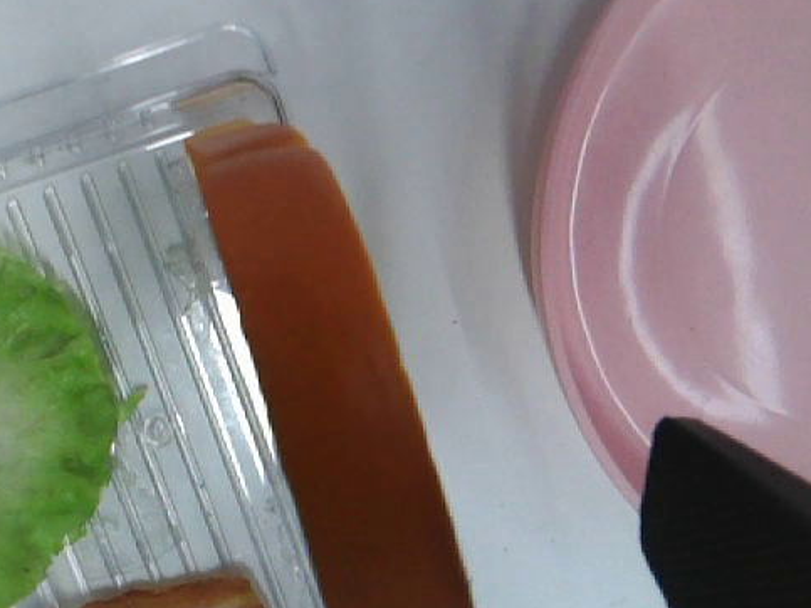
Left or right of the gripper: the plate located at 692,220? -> right
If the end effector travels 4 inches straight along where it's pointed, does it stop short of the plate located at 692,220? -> yes
